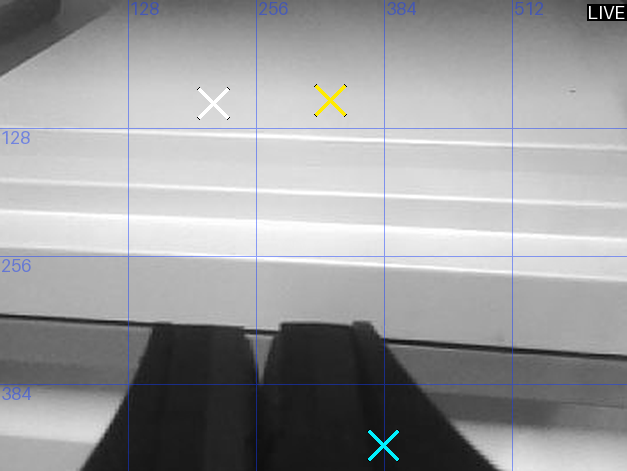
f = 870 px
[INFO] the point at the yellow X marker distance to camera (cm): 36.3
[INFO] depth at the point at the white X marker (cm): 36.1
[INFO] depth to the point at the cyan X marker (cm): 8.7
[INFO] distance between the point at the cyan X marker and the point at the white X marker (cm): 28.8
